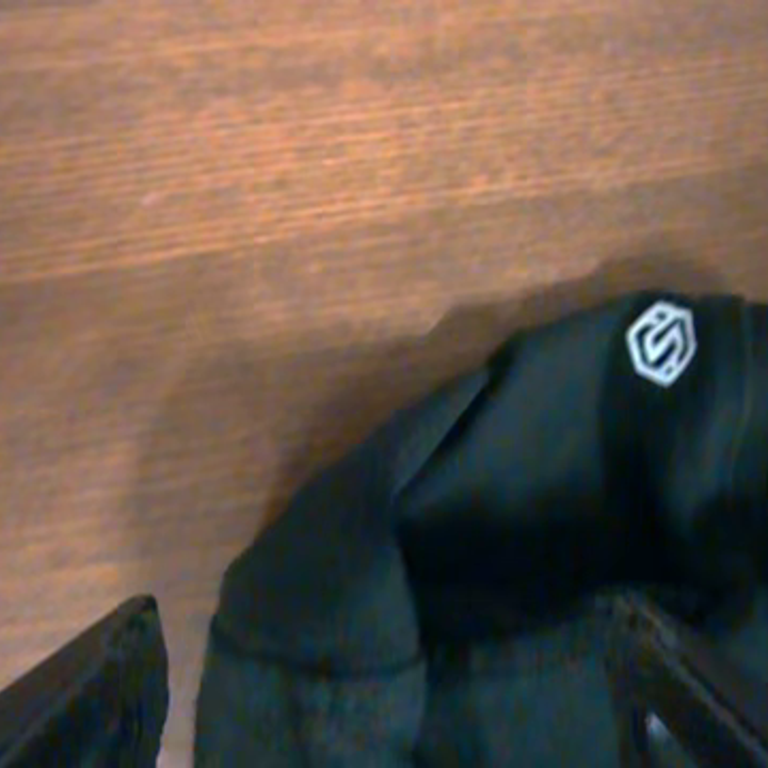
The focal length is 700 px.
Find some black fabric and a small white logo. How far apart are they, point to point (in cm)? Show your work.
Black fabric: pixel (568, 483), depth ~ 16.8 cm
Small white logo: pixel (662, 344), depth ~ 16.2 cm
Difference across the image ~ 3.9 cm
Depth difference = 16.8 - 16.2 = 0.6 cm
Straight-line distance = sqrt(difference across the image**2 + depth difference**2) = sqrt(3.9**2 + 0.6**2) = 3.9 cm
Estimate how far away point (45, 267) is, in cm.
16.6
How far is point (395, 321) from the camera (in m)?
0.173
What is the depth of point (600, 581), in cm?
16.7
